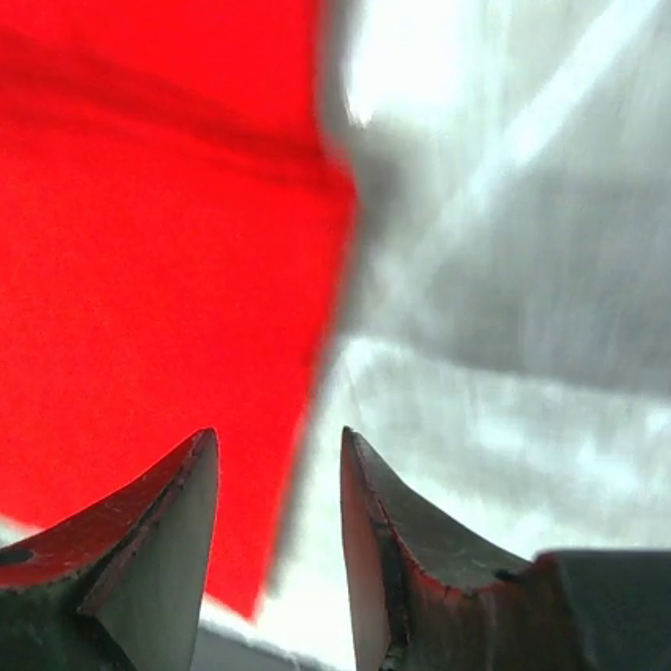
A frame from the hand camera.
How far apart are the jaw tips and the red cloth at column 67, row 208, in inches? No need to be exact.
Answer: 4
